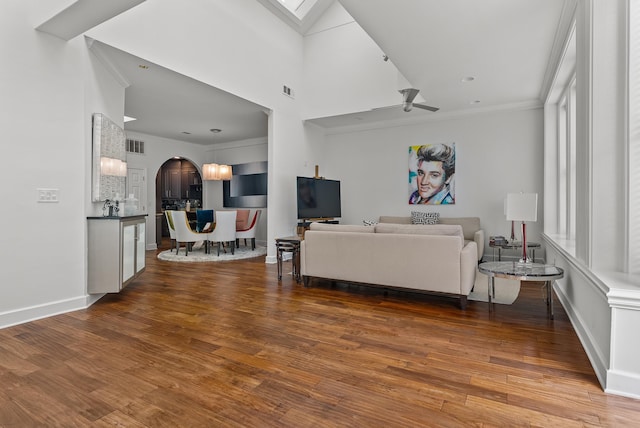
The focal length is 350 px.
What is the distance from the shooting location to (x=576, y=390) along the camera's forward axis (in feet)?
6.31

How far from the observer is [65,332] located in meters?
2.86

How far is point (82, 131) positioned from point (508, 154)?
6375 millimetres

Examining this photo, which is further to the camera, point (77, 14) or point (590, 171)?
point (77, 14)

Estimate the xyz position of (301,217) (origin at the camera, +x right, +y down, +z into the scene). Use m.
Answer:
(-0.34, 0.06, 6.36)

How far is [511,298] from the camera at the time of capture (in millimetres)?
3811

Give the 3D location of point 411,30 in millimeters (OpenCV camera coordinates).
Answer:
(897, -1800, 3434)

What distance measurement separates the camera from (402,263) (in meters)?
3.76

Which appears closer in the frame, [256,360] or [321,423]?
[321,423]

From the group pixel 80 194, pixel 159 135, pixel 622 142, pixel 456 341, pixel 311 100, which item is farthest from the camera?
pixel 159 135

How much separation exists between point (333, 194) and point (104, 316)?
4803 millimetres

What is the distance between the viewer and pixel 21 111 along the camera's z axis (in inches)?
121

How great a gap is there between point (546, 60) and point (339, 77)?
357 centimetres

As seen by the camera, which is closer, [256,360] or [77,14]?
[256,360]

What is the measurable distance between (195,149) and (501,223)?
7.66 m

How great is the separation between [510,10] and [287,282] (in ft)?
12.4

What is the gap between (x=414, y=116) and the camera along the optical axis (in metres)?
6.94

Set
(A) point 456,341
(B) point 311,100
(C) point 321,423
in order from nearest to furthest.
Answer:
(C) point 321,423 < (A) point 456,341 < (B) point 311,100

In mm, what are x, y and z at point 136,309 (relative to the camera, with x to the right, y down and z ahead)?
(-1839, 957, 3508)

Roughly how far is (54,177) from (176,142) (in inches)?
236

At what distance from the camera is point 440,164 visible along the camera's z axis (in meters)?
6.79

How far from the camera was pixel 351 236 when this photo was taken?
408 cm

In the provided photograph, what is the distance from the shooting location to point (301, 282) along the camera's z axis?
4.67m
